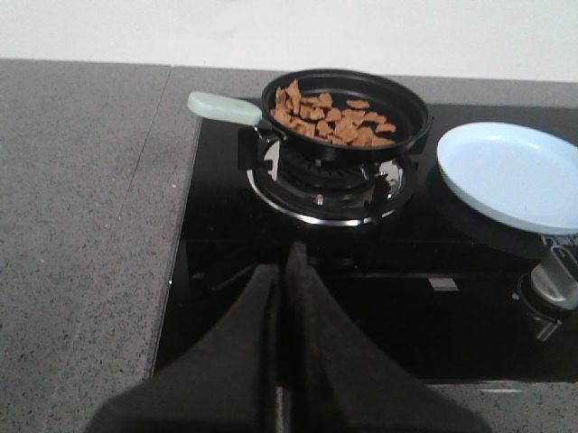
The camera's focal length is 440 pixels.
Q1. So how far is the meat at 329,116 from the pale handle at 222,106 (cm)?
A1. 12.9

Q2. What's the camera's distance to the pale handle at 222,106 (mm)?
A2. 356

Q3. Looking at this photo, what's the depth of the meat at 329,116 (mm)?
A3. 445

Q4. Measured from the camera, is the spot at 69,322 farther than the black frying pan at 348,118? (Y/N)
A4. N.

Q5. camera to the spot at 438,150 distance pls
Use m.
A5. 0.495

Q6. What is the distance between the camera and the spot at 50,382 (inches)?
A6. 11.7

